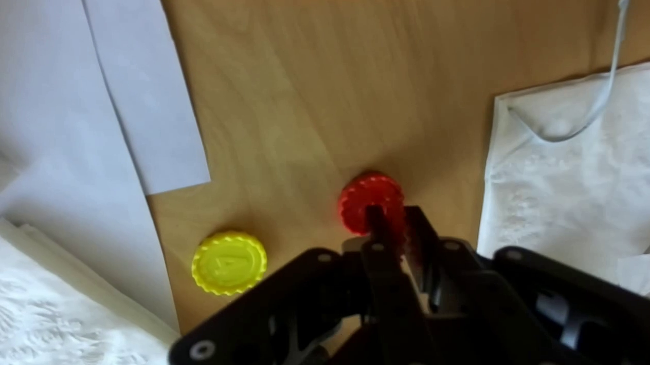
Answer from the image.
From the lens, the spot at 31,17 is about 10.9 centimeters away.
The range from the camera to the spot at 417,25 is 14.3 centimeters.
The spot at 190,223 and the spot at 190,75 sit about 5.9 centimeters from each other.
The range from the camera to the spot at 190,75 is 12.9 centimeters.
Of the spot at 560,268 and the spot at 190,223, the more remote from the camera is the spot at 190,223.
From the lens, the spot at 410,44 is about 14.6 centimeters away.
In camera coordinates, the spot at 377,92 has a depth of 15.1 centimeters.
